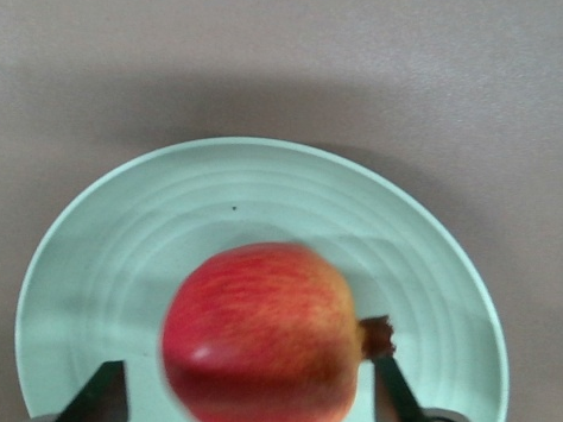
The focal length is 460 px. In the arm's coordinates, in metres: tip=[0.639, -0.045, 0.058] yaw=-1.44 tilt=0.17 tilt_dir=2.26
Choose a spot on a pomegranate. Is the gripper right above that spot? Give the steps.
Pomegranate: at (261, 340)
Spot straight below the gripper: (251, 384)
Error right in the picture ≈ 0.005 m
Error up in the picture ≈ 0.022 m
Picture right, in the arm's axes = (cos(yaw), sin(yaw)) = (cos(-1.44), sin(-1.44)) = (0.130, -0.991)
Picture up, in the arm's axes = (-sin(yaw), cos(yaw)) = (0.991, 0.130)
Move = error right · picture right + error up · picture up = 0.005 · (0.130, -0.991) + 0.022 · (0.991, 0.130) = (0.022, -0.002) m
Goal = tip + move = (0.639, -0.045) + (0.022, -0.002) = (0.661, -0.047) m
Length of the move = √(0.022² + (-0.002)²) = 0.022 m
Lined up (within 0.02 m)? 0.022 ≥ 0.02, so no
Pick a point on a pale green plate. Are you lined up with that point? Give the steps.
Pale green plate: at (113, 239)
Spot straight below the gripper: (251, 384)
Error right in the picture ≈ -0.076 m
Error up in the picture ≈ 0.038 m
Picture right, in the arm's axes = (cos(yaw), sin(yaw)) = (cos(-1.44), sin(-1.44)) = (0.130, -0.991)
Picture up, in the arm's axes = (-sin(yaw), cos(yaw)) = (0.991, 0.130)
Move = error right · picture right + error up · picture up = -0.076 · (0.130, -0.991) + 0.038 · (0.991, 0.130) = (0.028, 0.080) m
Goal = tip + move = (0.639, -0.045) + (0.028, 0.080) = (0.667, 0.035) m
Length of the move = √(0.028² + 0.080²) = 0.085 m
Lined up (within 0.02 m)? 0.085 ≥ 0.02, so no
